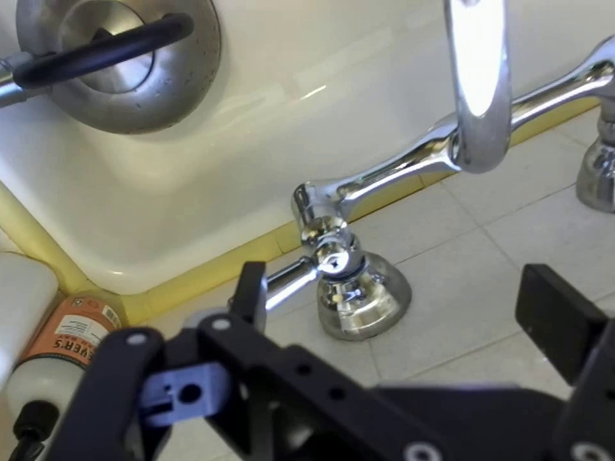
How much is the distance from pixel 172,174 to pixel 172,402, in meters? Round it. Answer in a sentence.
Between pixel 172,174 and pixel 172,402, the distance is 0.51 m.
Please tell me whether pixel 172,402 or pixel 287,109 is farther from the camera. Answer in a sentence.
Between pixel 287,109 and pixel 172,402, the one that lies farther from the camera is pixel 287,109.
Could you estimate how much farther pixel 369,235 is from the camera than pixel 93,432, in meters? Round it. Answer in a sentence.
How much farther pixel 369,235 is than pixel 93,432 from the camera: 0.35 m.
